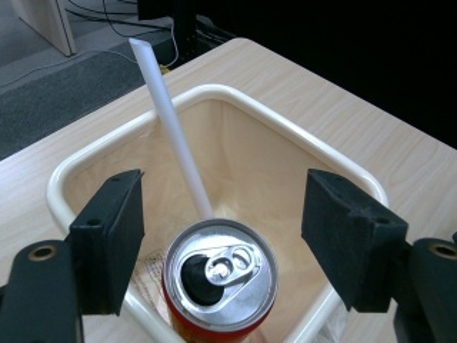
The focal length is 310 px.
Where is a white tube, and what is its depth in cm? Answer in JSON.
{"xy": [142, 46], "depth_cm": 18.9}
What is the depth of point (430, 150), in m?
0.412
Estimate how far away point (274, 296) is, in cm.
13.8
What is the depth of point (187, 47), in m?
1.500
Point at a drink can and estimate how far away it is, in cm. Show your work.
Location: (219, 275)
Opposite edges: (162, 282), (276, 278)
Apparent size = √((276 - 162)² + (282 - 278)²) = 114 px
Real size ≈ 5.2 cm
Depth = focal length × real size / apparent size = 310 × 5.2 / 114 = 14.1 cm
